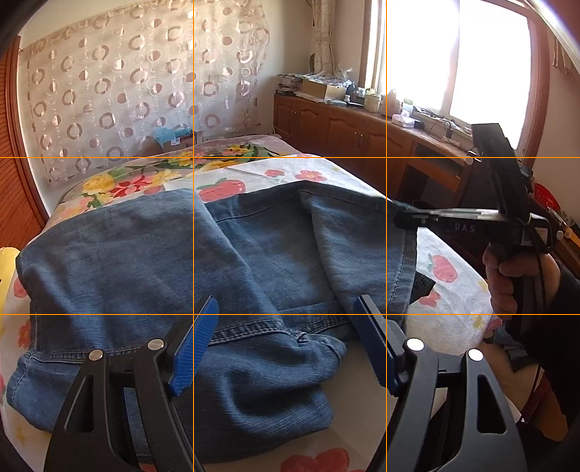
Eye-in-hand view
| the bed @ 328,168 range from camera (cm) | 44.5 |
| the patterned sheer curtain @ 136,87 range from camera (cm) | 124.9 |
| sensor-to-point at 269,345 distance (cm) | 13.2 |
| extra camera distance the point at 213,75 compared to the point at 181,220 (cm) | 135.6 |
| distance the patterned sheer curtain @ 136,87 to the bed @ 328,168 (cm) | 190.2 |
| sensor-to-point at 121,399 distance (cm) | 5.0 |
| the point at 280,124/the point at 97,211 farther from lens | point at 280,124 |
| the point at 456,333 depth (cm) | 18.1 |
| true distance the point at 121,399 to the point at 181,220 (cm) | 18.3 |
